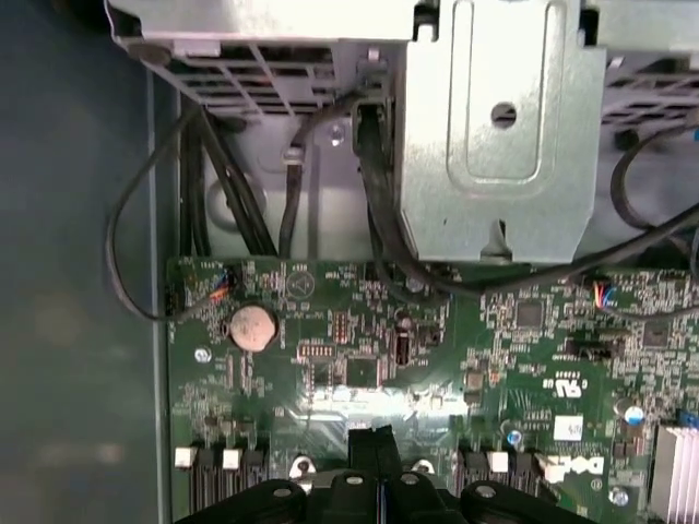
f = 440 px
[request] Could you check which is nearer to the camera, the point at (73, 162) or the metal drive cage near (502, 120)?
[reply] metal drive cage near (502, 120)
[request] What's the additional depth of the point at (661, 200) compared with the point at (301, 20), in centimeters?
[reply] 9.6
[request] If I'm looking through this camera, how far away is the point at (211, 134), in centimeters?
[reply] 18.8
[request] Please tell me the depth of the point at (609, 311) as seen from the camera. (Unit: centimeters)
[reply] 17.6
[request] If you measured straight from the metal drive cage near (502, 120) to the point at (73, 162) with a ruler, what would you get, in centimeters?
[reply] 12.6
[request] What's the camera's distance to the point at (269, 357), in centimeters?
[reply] 19.6
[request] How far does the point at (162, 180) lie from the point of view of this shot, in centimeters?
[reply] 18.9
